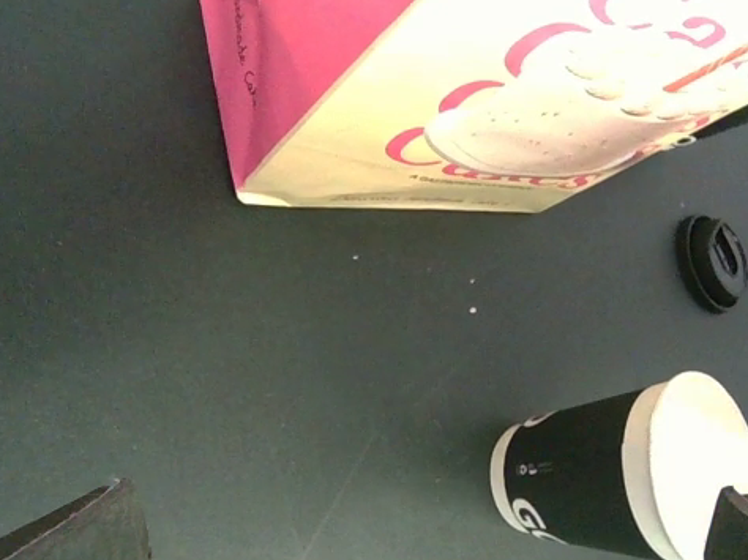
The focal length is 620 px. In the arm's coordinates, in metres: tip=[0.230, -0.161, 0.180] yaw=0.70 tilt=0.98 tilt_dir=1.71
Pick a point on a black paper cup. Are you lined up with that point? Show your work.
Black paper cup: at (624, 472)
Going straight down, the gripper lands at: (137, 524)
Gap right in the picture ≈ 0.165 m
Gap up in the picture ≈ 0.022 m
Picture right, in the arm's axes = (cos(yaw), sin(yaw)) = (cos(0.70), sin(0.70)) = (0.765, 0.644)
Picture up, in the arm's axes = (-sin(yaw), cos(yaw)) = (-0.644, 0.765)
Move = gap right × picture right + gap up × picture up = 0.165 × (0.765, 0.644) + 0.022 × (-0.644, 0.765) = (0.112, 0.123) m
Target = tip + move = (0.230, -0.161) + (0.112, 0.123) = (0.342, -0.038) m
Distance to move = √(0.112² + 0.123²) = 0.166 m
Lined up (within 0.02 m)? 0.166 ≥ 0.02, so no
